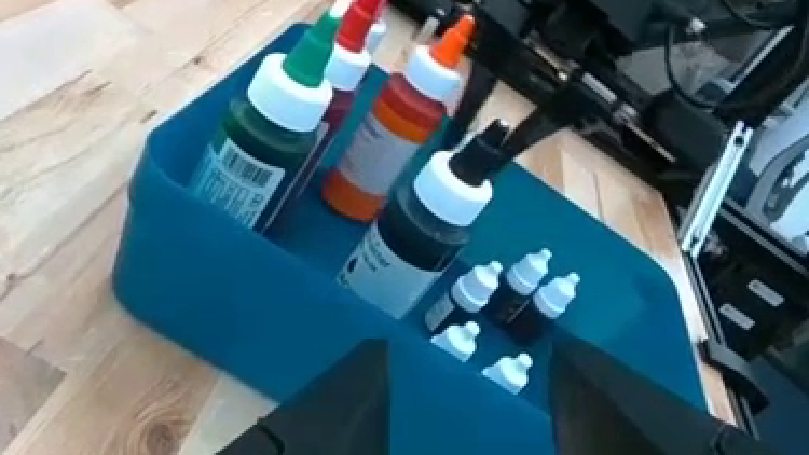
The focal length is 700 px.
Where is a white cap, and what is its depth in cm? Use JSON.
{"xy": [290, 102], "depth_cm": 24.8}
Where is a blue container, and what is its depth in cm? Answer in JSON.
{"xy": [231, 290], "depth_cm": 24.8}
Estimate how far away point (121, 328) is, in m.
0.256
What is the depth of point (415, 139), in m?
0.360
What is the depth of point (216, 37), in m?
0.458
